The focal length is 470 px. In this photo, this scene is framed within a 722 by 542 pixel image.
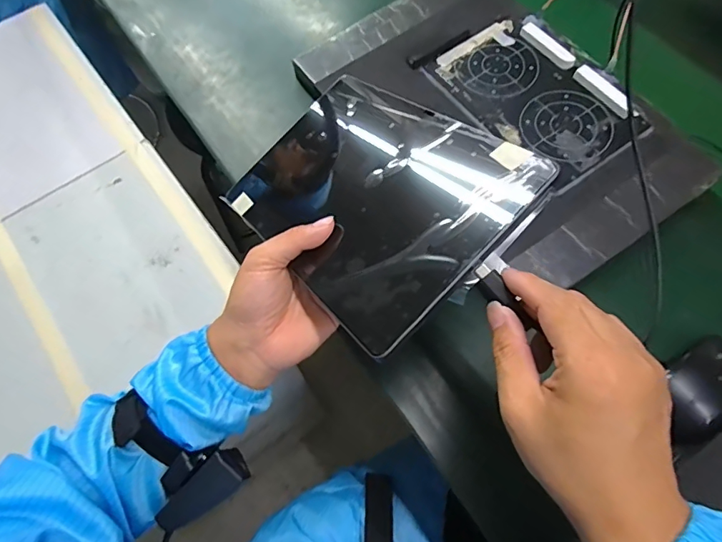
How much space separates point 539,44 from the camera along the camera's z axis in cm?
51.6

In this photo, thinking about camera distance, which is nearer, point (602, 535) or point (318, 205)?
point (602, 535)

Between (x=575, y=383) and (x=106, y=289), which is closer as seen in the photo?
(x=575, y=383)

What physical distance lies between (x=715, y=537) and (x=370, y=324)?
204 mm

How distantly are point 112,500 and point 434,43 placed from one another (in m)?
0.536

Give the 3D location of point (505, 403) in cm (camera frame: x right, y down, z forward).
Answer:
(8.1, 7.4, 26.3)

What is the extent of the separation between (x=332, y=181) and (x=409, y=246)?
0.341ft

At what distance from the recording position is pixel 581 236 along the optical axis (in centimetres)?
43.5

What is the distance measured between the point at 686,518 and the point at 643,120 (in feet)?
1.244

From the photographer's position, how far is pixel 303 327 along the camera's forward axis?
36.9 cm

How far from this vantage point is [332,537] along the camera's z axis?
20.28 inches

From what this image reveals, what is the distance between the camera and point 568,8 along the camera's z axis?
0.652 m

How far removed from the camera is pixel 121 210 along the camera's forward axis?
0.638 m

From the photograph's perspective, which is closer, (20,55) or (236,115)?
(236,115)

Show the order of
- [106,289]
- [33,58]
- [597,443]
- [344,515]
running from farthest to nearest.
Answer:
[33,58] > [106,289] > [344,515] > [597,443]

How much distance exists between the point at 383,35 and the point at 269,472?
879 millimetres

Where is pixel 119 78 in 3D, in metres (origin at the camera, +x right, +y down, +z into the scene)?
(-0.629, -0.500, 1.227)

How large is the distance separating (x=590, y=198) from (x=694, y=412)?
0.657ft

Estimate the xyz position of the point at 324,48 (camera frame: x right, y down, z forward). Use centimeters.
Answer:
(-4.2, -25.4, 54.0)

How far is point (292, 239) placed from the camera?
0.347 metres

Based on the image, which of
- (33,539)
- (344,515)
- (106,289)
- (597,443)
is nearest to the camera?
(597,443)

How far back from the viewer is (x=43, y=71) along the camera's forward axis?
0.745 metres

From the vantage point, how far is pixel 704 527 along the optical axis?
23.4 cm
